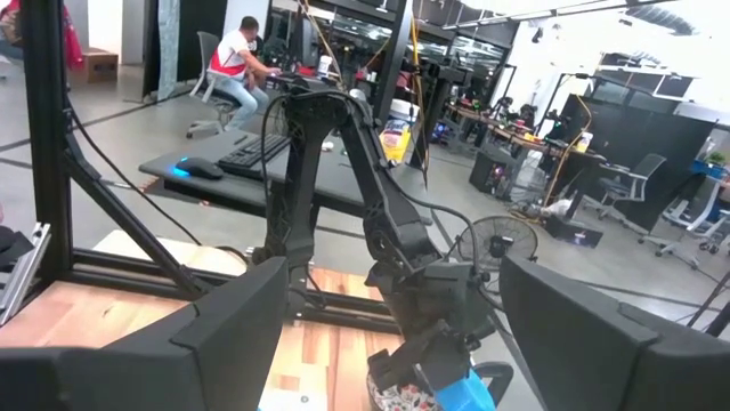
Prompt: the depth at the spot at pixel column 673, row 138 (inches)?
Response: 180.2 in from the camera.

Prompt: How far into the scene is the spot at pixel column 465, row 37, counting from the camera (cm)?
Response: Maybe 534.1 cm.

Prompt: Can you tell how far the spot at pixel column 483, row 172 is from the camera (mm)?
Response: 5042 mm.

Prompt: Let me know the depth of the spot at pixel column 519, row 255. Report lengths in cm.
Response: Close to 267.3 cm.

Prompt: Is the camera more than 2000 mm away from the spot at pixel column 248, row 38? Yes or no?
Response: yes

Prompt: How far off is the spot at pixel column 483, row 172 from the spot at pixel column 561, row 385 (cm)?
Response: Roughly 524.4 cm in a straight line.

